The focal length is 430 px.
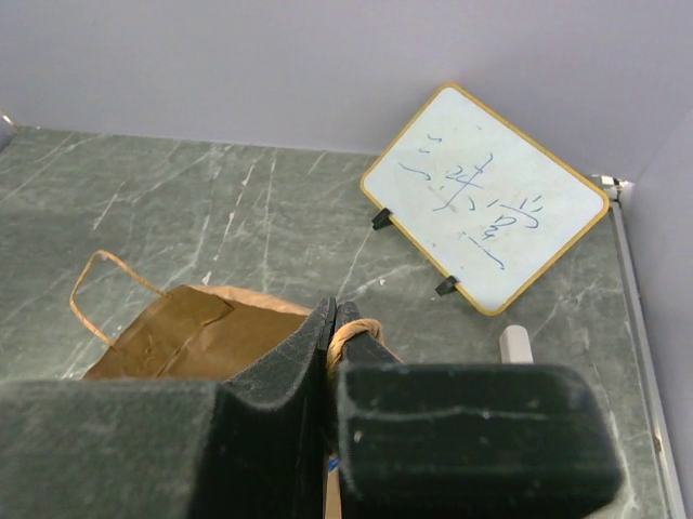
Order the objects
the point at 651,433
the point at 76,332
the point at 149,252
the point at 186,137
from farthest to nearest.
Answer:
1. the point at 186,137
2. the point at 149,252
3. the point at 76,332
4. the point at 651,433

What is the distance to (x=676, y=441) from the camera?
0.497 meters

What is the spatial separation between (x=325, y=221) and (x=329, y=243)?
4.5 cm

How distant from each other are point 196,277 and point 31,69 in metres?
0.491

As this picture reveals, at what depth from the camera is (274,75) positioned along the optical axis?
666mm

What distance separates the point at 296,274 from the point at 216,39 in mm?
370

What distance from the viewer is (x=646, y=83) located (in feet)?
1.875

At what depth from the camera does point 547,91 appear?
612 mm

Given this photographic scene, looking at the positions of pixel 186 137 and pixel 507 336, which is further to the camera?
pixel 186 137

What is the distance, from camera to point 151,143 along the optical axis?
0.804 meters

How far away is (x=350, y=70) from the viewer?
25.21 inches

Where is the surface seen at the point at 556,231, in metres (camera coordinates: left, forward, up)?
(-0.254, 0.535, 0.031)

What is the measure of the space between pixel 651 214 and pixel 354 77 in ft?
1.634

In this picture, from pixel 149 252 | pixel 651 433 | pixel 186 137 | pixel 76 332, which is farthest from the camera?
pixel 186 137

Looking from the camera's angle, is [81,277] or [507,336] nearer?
[507,336]

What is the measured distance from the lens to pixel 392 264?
636 mm

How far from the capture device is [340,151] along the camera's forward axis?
0.767 m

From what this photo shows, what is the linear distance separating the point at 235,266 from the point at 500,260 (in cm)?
38.4

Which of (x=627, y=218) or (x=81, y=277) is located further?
(x=627, y=218)

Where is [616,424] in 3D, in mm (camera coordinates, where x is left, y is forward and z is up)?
(-314, 505, -202)

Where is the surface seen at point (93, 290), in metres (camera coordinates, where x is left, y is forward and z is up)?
(0.393, 0.635, -0.051)

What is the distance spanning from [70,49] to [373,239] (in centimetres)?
58.0

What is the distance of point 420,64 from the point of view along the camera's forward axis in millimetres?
612
